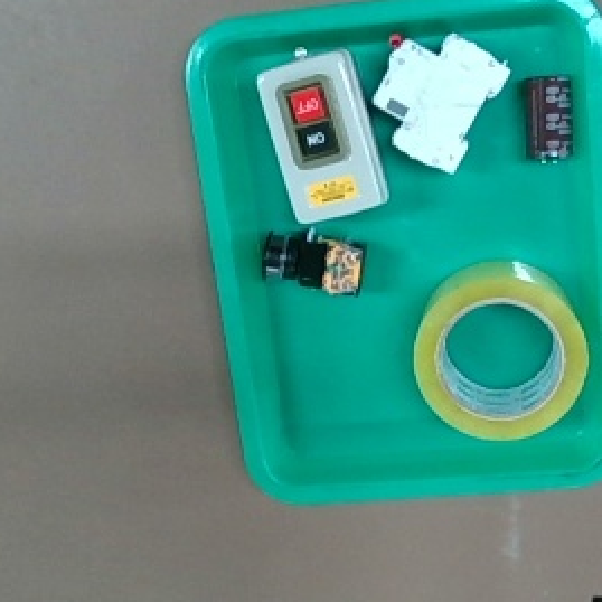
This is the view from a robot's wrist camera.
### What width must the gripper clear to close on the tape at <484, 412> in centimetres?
10.9 centimetres

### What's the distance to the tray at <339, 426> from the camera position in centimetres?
62.6 centimetres

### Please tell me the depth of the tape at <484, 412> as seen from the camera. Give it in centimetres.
56.7 centimetres

